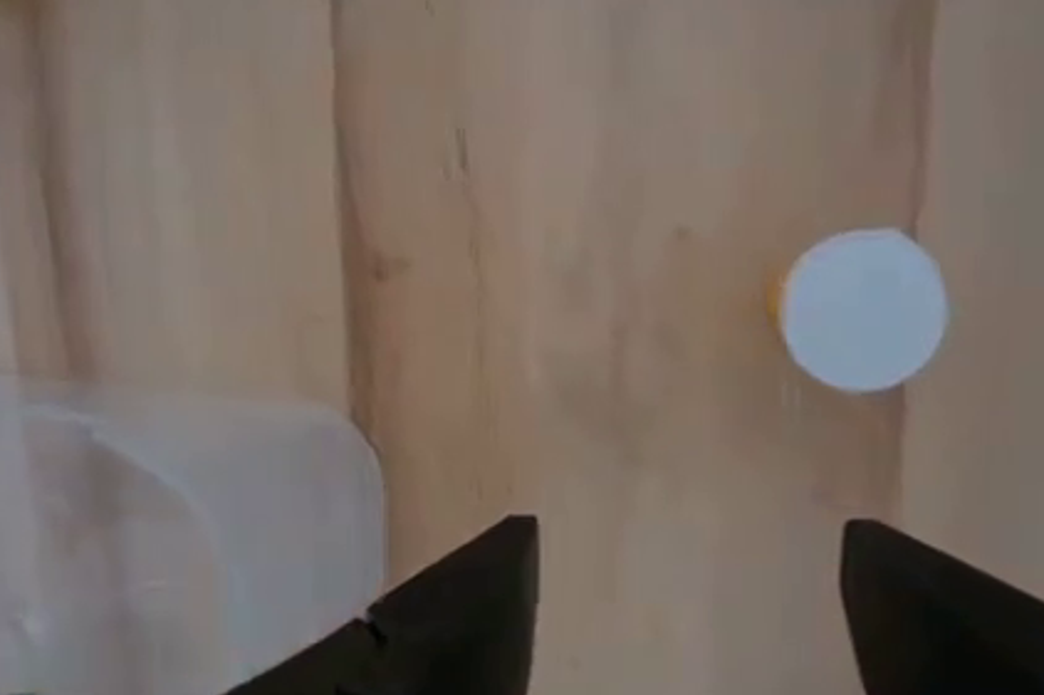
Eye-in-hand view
**Question:** Quick one: the white cap at [862, 307] wider than 4.6 cm?
Options: Yes | No
**Answer:** No

**Question:** Toward which side of the image, left or right, must the white cap at [862, 307] move to be horizontally centred?
Options: left | right
**Answer:** left

